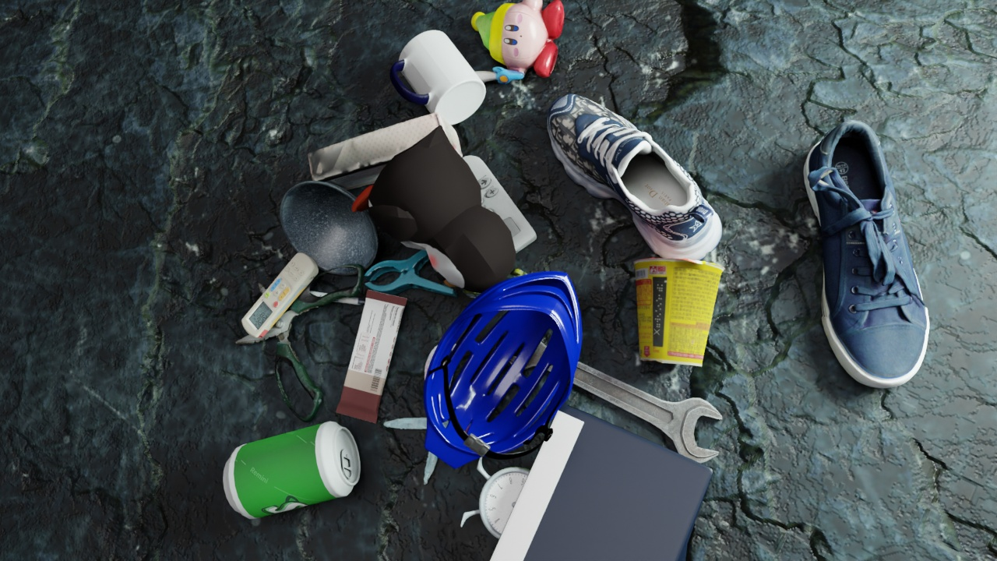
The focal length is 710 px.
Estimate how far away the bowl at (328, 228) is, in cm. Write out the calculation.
Opposite edges: (282, 228), (375, 228)
Real span ≈ 12.0 cm
Span in pixels = 375 - 282 = 93 px
Depth = focal length * real span / span in pixels = 710 * 12.0 / 93 = 91.6 cm
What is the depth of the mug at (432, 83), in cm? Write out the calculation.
Opposite edges: (406, 43), (467, 119)
Real span ≈ 12.7 cm
Span in pixels = sqrt((467 - 406)^2 + (119 - 43)^2) = 97 px
Depth = focal length * real span / span in pixels = 710 * 12.7 / 97 = 93.0 cm
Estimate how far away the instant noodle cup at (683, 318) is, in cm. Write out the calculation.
Opposite edges: (678, 259), (678, 364)
Real span ≈ 11.7 cm
Span in pixels = 364 - 259 = 105 px
Depth = focal length * real span / span in pixels = 710 * 11.7 / 105 = 79.1 cm
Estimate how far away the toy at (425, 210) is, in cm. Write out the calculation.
Opposite edges: (393, 157), (488, 288)
Real span ≈ 18.9 cm
Span in pixels = sqrt((488 - 393)^2 + (288 - 157)^2) = 162 px
Depth = focal length * real span / span in pixels = 710 * 18.9 / 162 = 82.8 cm
